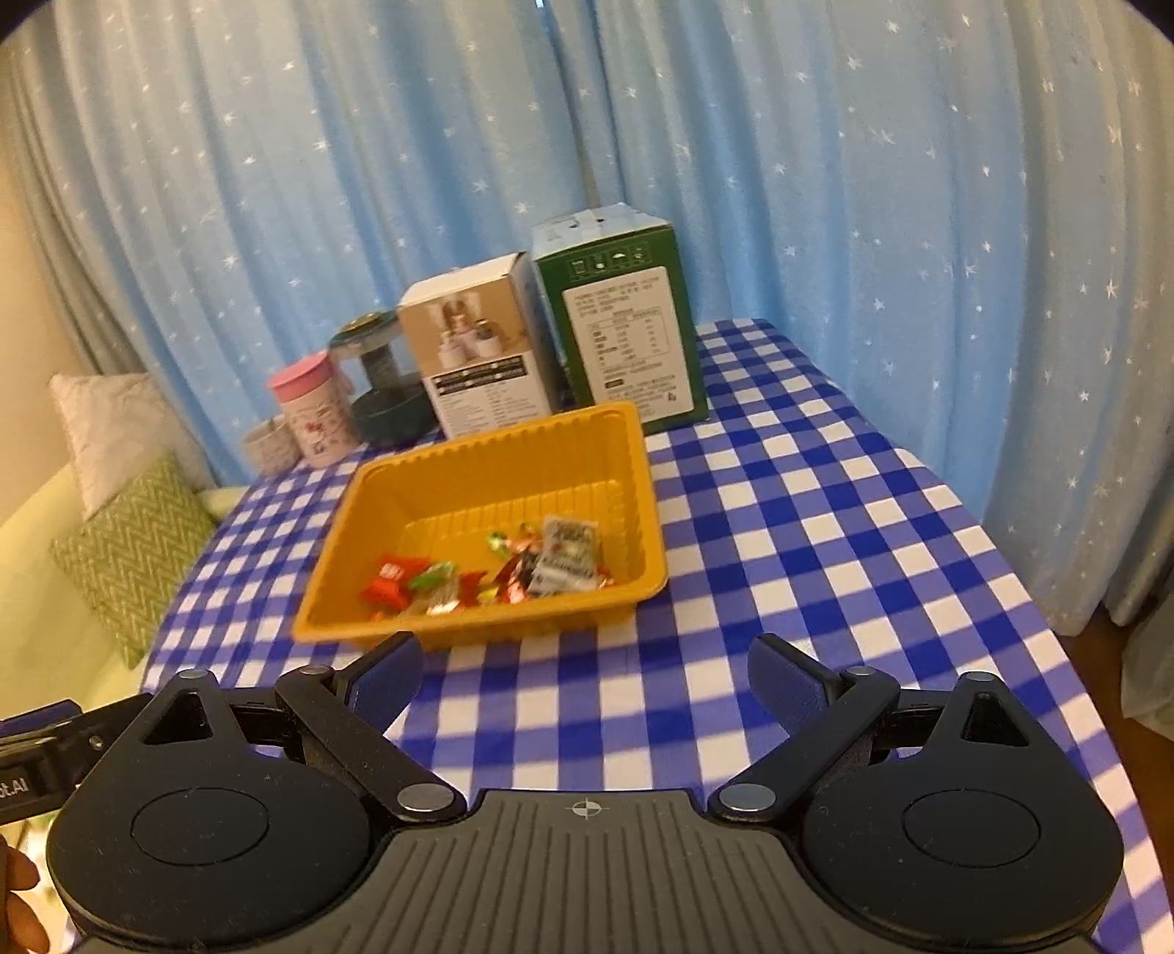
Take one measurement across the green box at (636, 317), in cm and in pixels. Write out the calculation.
Physical size: about 12.1 cm
Edges: (559, 335), (688, 305)
Apparent size = sqrt((688 - 559)^2 + (335 - 305)^2) = 132 px
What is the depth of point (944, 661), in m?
0.279
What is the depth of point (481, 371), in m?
0.588
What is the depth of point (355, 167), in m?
0.722
